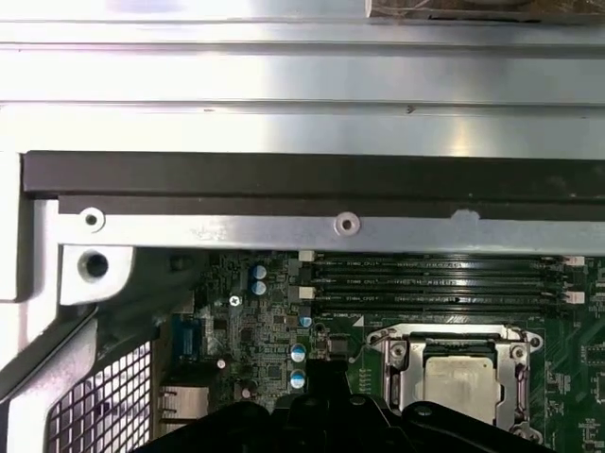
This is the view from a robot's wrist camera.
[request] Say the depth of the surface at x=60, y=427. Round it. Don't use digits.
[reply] Five inches.
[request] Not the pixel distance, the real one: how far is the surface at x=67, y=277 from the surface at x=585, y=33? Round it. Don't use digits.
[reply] Thirteen inches.
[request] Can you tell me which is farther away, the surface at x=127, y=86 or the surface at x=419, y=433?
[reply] The surface at x=127, y=86.
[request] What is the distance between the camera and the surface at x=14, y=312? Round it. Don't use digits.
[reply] Three inches.
